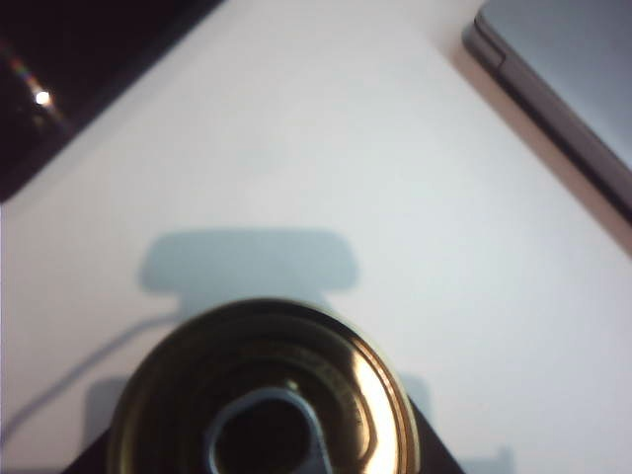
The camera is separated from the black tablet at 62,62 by 199mm.
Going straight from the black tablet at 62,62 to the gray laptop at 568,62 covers 223mm.
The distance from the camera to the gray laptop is 199mm.
